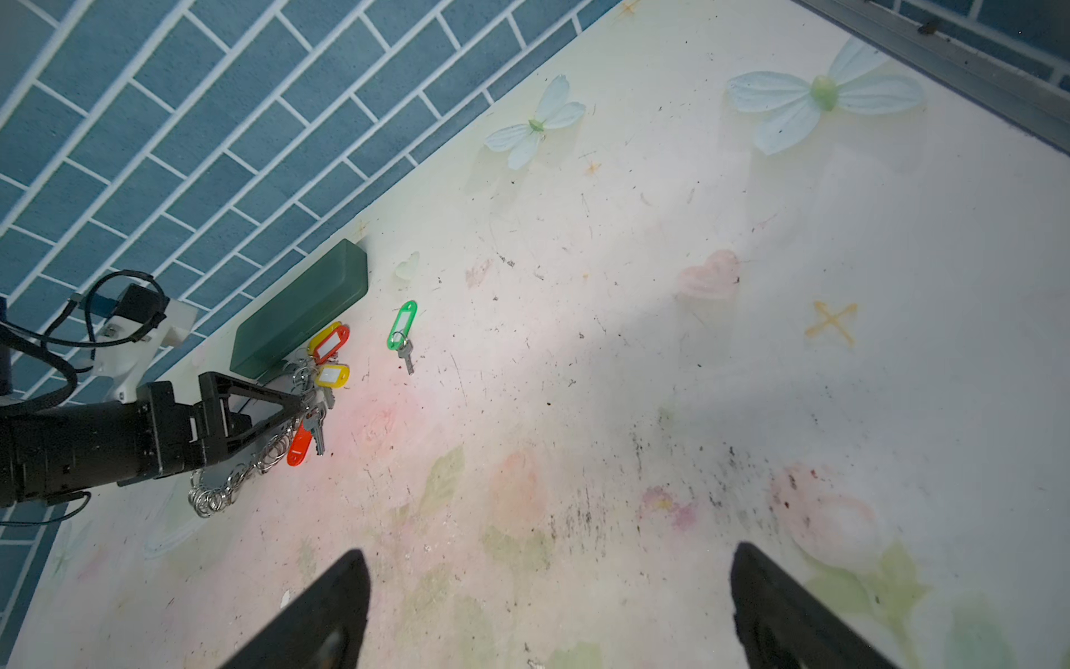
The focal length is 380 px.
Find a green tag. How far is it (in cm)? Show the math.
Position in the image: (399, 333)
Edge pixels: (393, 350), (412, 300)
Size in pixels = √((412 − 393)² + (350 − 300)²) = 53 px
True size ≈ 4.9 cm
Depth = focal length × true size ÷ size in pixels = 380 × 4.9 ÷ 53 = 35.1 cm
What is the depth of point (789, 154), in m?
0.24
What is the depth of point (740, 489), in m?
0.18
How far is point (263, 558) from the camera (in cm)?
33.2
